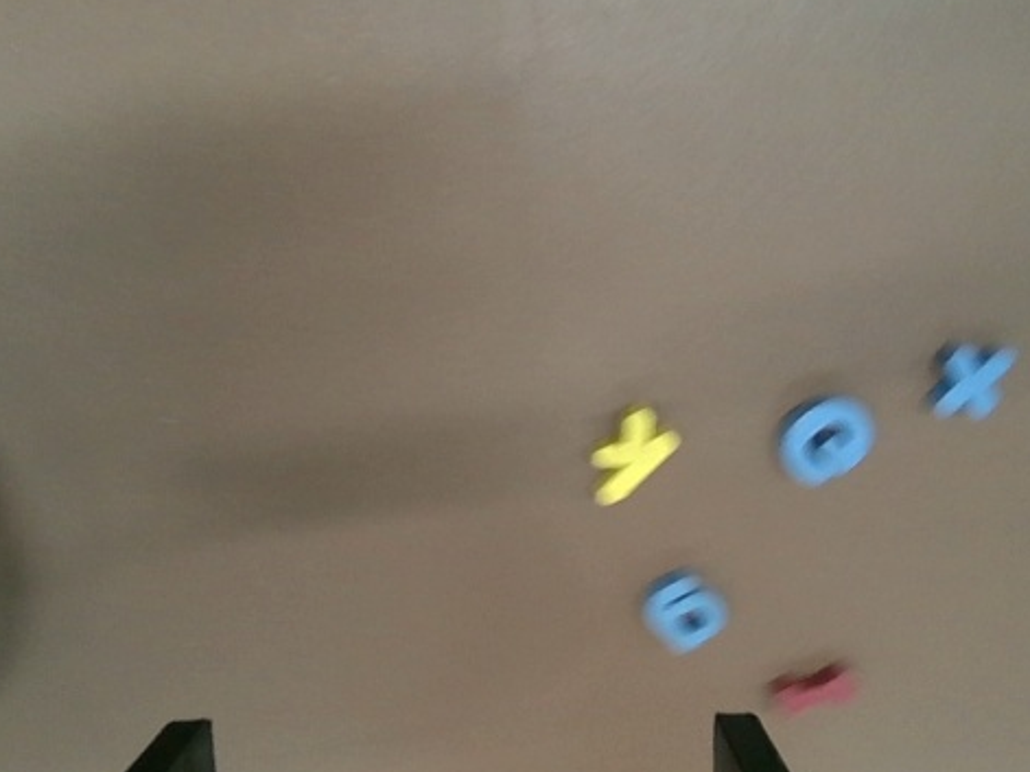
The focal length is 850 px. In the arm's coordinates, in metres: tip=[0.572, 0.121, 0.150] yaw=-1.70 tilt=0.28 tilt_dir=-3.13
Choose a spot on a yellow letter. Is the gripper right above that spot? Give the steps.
Yellow letter: at (633, 455)
Spot straight below the gripper: (468, 425)
Gap right in the picture: about 0.060 m
Gap up in the picture: about -0.011 m
Picture right, in the arm's axes = (cos(yaw), sin(yaw)) = (cos(-1.70), sin(-1.70)) = (-0.129, -0.992)
Picture up, in the arm's axes = (-sin(yaw), cos(yaw)) = (0.992, -0.129)
Move = gap right * picture right + gap up * picture up = 0.060 * (-0.129, -0.992) + (-0.011) * (0.992, -0.129) = (-0.019, -0.058) m
New position = tip + move = (0.572, 0.121) + (-0.019, -0.058) = (0.553, 0.063) m
Length of the move = sqrt((-0.019)^2 + (-0.058)^2) = 0.061 m
Lined up (within 0.02 m)? 0.061 >= 0.02, so no
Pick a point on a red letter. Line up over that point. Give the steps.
Red letter: at (814, 685)
Spot straight below the gripper: (468, 425)
Gap right in the picture: about 0.143 m
Gap up in the picture: about -0.126 m
Picture right, in the arm's axes = (cos(yaw), sin(yaw)) = (cos(-1.70), sin(-1.70)) = (-0.129, -0.992)
Picture up, in the arm's axes = (-sin(yaw), cos(yaw)) = (0.992, -0.129)
Move = gap right * picture right + gap up * picture up = 0.143 * (-0.129, -0.992) + (-0.126) * (0.992, -0.129) = (-0.143, -0.126) m
New position = tip + move = (0.572, 0.121) + (-0.143, -0.126) = (0.429, -0.005) m
Length of the move = sqrt((-0.143)^2 + (-0.126)^2) = 0.191 m
Already lined up (within 0.02 m)? 0.191 >= 0.02, so no
